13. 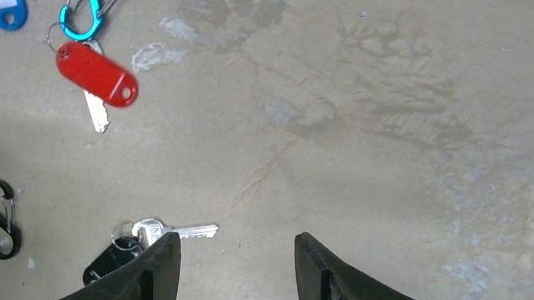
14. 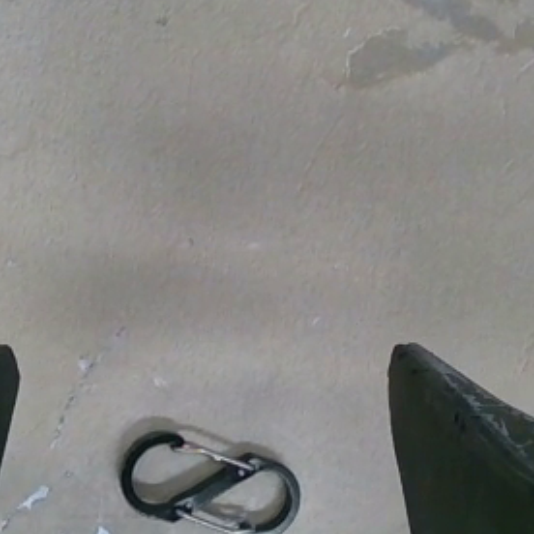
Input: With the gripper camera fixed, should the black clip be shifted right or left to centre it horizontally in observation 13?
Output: right
